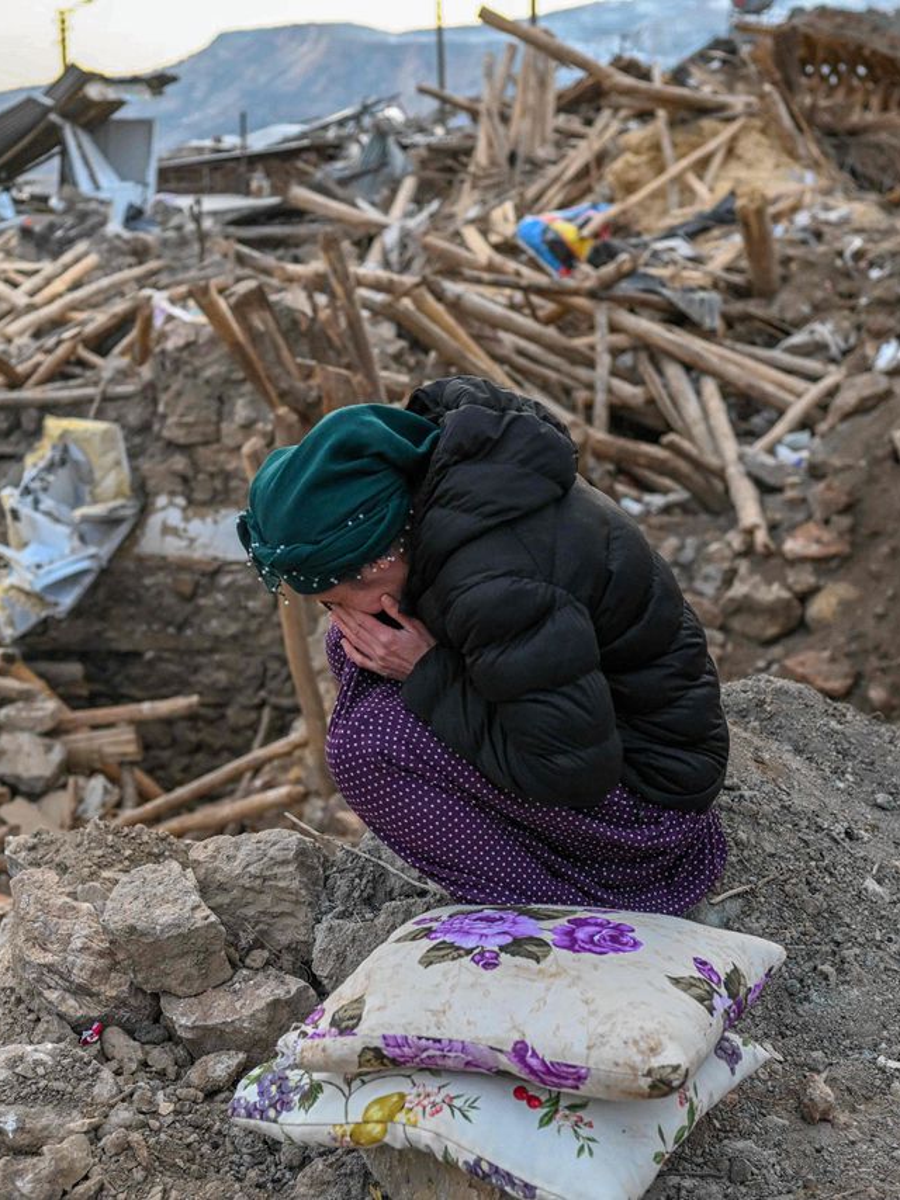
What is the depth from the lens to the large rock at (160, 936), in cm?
273.6
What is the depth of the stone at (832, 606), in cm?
750.0
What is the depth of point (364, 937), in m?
2.775
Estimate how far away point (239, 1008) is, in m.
2.674
